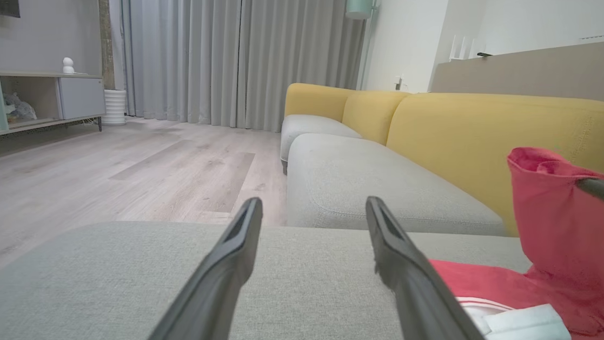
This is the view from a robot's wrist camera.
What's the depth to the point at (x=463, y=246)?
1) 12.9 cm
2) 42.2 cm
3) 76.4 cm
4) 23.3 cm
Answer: 2
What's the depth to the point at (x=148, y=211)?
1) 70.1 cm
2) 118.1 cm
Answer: 2
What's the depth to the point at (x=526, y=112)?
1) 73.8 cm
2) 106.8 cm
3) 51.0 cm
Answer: 1
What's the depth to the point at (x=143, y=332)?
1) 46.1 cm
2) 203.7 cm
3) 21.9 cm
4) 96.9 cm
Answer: 3
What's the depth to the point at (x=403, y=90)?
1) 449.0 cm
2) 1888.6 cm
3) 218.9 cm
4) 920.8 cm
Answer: 3
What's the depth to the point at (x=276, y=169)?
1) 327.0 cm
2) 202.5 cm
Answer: 2
